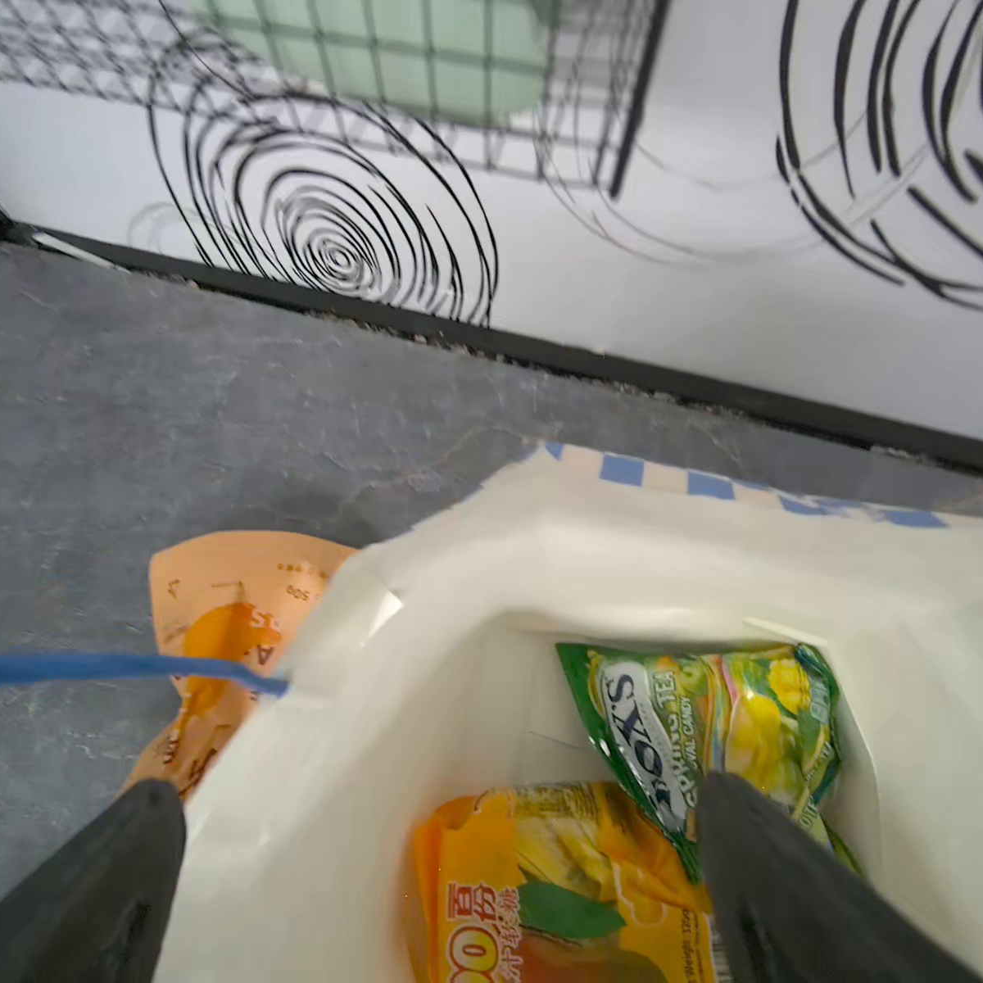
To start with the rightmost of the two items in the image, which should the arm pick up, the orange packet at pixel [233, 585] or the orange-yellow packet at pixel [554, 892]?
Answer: the orange-yellow packet
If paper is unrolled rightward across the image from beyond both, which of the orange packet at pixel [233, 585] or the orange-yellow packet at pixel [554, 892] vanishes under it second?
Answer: the orange-yellow packet
